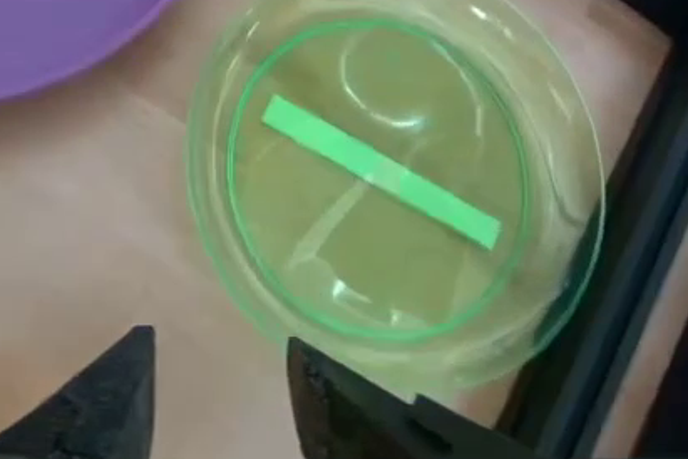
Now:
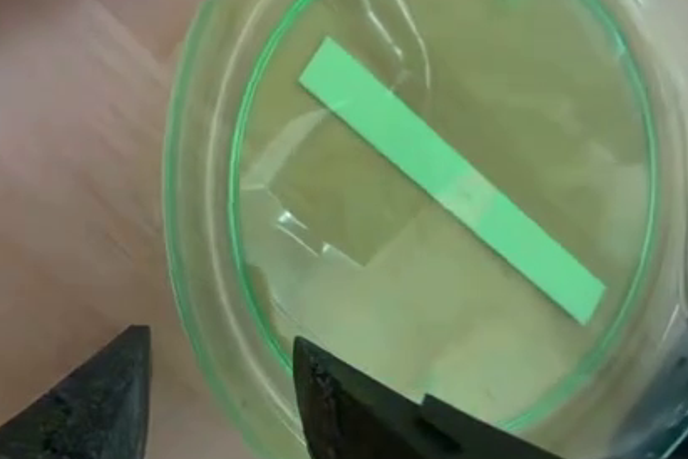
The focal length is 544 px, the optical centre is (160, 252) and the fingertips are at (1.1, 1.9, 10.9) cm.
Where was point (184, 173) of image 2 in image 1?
[200, 182]
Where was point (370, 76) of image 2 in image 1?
[305, 112]
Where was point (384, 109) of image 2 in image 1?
[320, 130]
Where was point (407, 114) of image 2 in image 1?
[336, 127]
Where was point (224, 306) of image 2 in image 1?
[236, 254]
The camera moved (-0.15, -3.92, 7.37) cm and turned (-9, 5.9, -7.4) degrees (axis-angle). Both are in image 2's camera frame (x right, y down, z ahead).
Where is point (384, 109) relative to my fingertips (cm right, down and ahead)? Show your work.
Same point in image 1: (320, 130)
Lens distortion: small
With the camera's turn undone = (320, 130) rotated by (9, -5.9, 7.4) degrees = (287, 60)
Disparity in x = 287 - 384 = -97 px
Pixels from centre = 287 - 160 = 127 px
Depth = (focal length * move right - pixels from centre * move ahead) / disparity = (544 * (-0.15) - 127 * 7.37) / (-97) = (-81.6 - 935.99) / (-97) = -1017.59 / (-97) = 10.5 cm
Right of the camera = (x - centre x) * depth / focal length = (384 - 160) * 10.5 / 544 = 4.3 cm
Down from the camera = (y - centre y) * depth / focal length = (109 - 252) * 10.5 / 544 = -2.8 cm
Offset = (right, down, depth) - fingertips = (4.3, -2.8, 10.5) - (1.1, 1.9, 10.9) = (3.2, -4.7, -0.4) cm
Would the fingertips close on that exact spot? no
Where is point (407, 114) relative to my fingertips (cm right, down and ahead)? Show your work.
Same point in image 1: (336, 127)
Lens distortion: small
With the camera's turn undone = (336, 127) rotated by (9, -5.9, 7.4) degrees = (303, 59)
Disparity in x = 303 - 407 = -104 px
Pixels from centre = 303 - 160 = 143 px
Depth = (focal length * move right - pixels from centre * move ahead) / disparity = (544 * (-0.15) - 143 * 7.37) / (-104) = (-81.6 - 1053.91) / (-104) = -1135.51 / (-104) = 10.9 cm
Right of the camera = (x - centre x) * depth / focal length = (407 - 160) * 10.9 / 544 = 4.9 cm
Down from the camera = (y - centre y) * depth / focal length = (114 - 252) * 10.9 / 544 = -2.8 cm
Offset = (right, down, depth) - fingertips = (4.9, -2.8, 10.9) - (1.1, 1.9, 10.9) = (3.8, -4.7, 0.0) cm
Would the fingertips close on that exact spot? no
